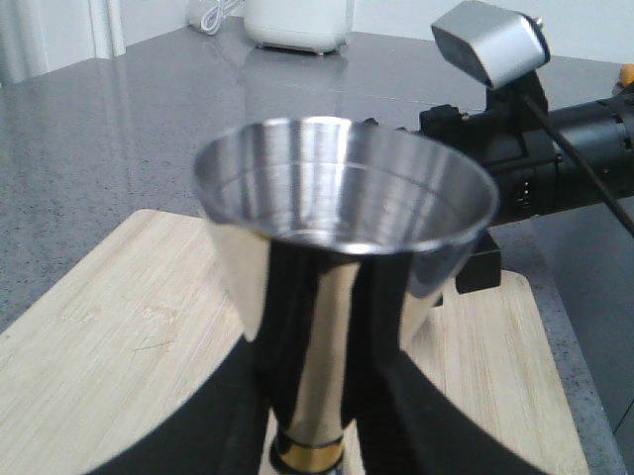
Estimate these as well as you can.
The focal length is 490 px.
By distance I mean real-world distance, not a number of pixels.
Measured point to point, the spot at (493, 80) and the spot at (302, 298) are 7.5 in apart.
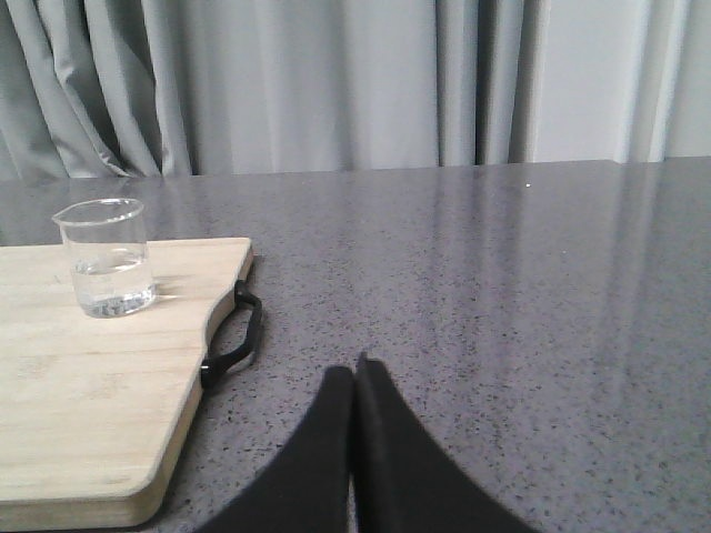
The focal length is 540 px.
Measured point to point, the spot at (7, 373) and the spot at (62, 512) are 4.3 in apart.
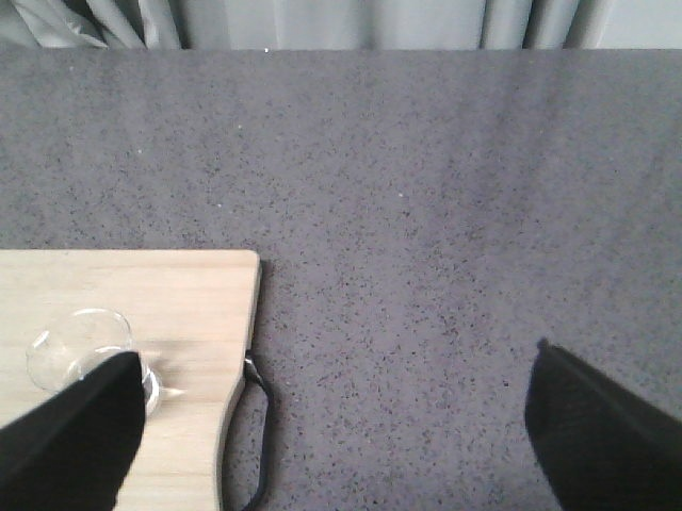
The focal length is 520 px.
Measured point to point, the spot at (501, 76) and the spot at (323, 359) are 15.2 in apart.
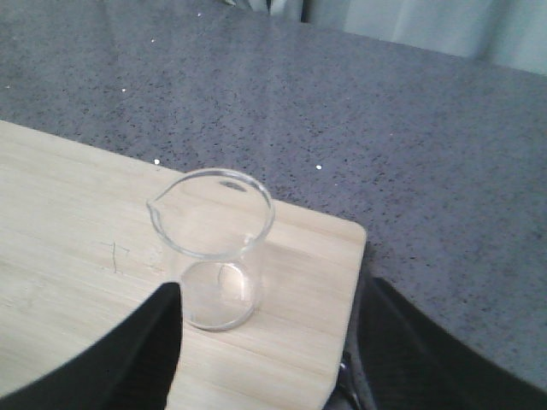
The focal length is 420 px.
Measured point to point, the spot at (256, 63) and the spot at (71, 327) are 12.5 in apart.
